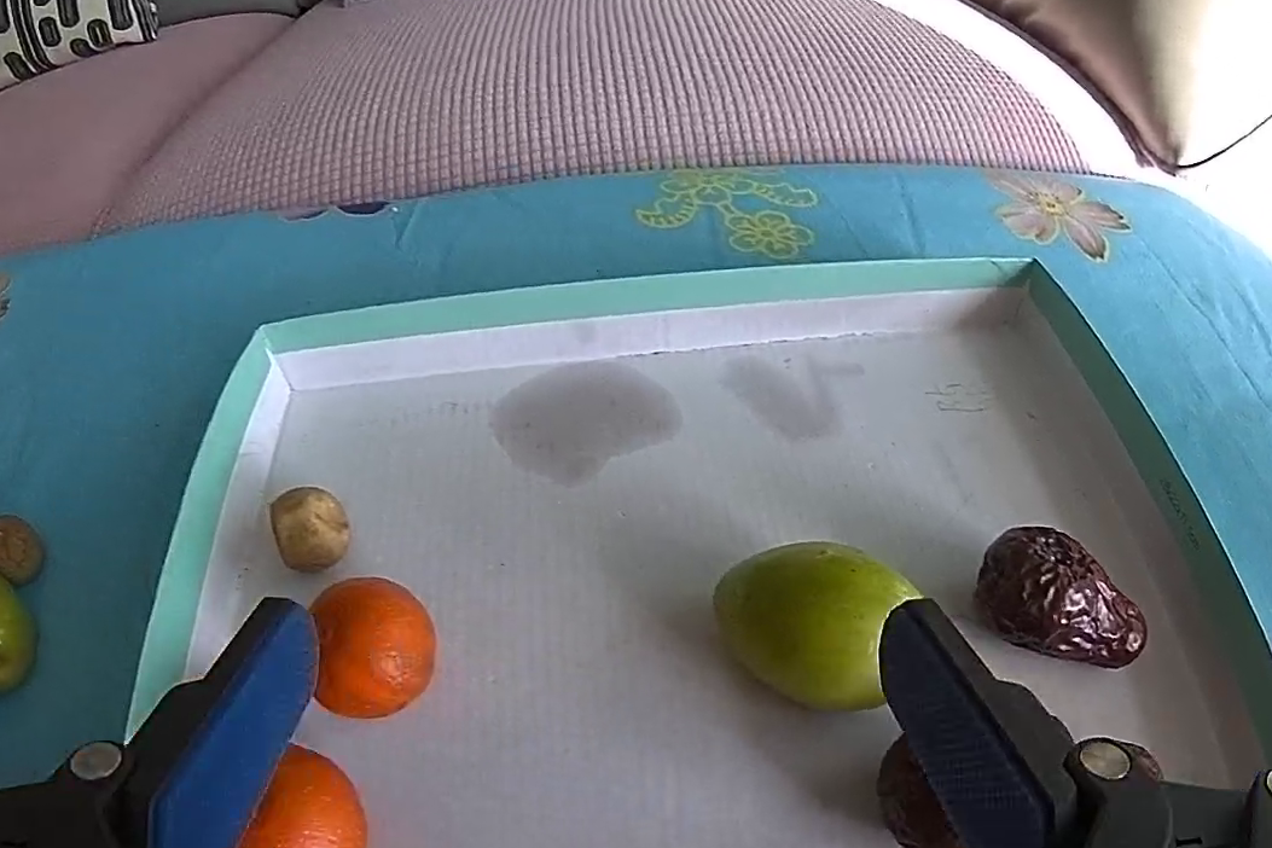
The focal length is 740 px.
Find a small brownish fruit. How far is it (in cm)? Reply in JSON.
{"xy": [311, 522], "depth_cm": 19.5}
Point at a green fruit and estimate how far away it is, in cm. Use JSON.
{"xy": [801, 615], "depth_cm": 15.5}
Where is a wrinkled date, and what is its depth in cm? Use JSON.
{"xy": [1050, 598], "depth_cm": 15.1}
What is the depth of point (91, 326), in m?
0.298
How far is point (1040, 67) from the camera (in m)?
0.427
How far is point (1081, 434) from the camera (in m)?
0.216
